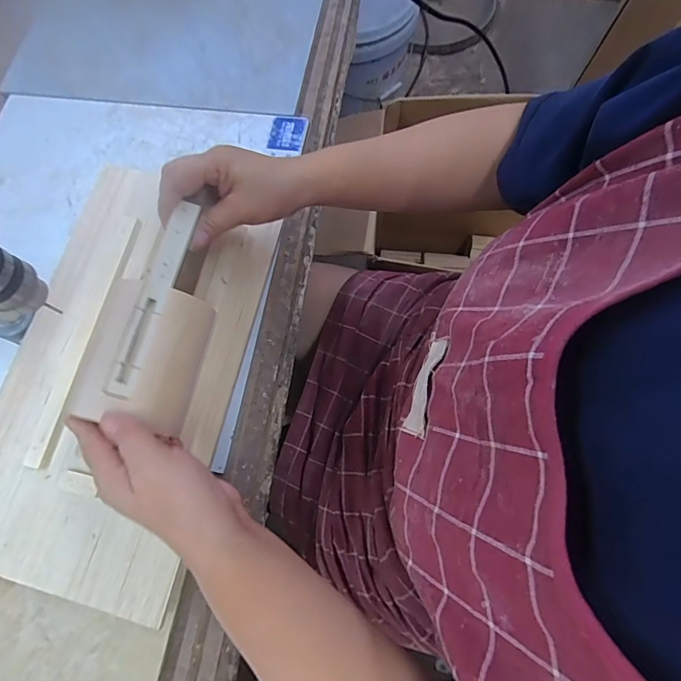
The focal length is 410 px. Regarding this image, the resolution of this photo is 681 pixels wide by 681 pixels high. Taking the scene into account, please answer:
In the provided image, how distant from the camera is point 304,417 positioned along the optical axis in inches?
19.55

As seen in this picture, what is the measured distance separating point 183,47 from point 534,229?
0.533 metres

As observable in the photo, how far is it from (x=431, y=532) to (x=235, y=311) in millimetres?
244

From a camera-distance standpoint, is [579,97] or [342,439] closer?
[579,97]

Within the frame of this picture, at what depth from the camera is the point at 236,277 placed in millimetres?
381

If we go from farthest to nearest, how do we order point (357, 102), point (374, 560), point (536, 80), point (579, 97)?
point (536, 80), point (357, 102), point (374, 560), point (579, 97)

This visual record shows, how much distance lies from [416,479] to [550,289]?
125mm

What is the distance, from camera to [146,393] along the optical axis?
27.4 cm

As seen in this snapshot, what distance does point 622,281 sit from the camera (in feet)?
0.573

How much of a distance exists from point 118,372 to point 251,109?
370 mm

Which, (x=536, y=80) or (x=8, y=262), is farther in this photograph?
(x=536, y=80)

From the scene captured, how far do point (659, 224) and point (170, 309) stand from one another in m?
0.276

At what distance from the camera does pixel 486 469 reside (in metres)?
0.198

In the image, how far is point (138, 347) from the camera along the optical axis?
277 millimetres

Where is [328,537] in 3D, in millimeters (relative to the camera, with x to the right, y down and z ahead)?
(-13, 206, 438)

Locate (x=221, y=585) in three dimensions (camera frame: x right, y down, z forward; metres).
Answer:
(-0.066, 0.134, 0.228)

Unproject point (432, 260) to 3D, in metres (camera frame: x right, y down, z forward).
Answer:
(0.207, -0.181, 0.944)

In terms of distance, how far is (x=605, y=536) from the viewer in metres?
0.146

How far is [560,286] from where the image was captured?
0.203 m

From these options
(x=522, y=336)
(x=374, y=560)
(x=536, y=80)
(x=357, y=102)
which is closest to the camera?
(x=522, y=336)

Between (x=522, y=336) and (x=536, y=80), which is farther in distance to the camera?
(x=536, y=80)

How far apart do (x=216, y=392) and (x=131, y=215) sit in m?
0.211

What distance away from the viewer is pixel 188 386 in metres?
0.296
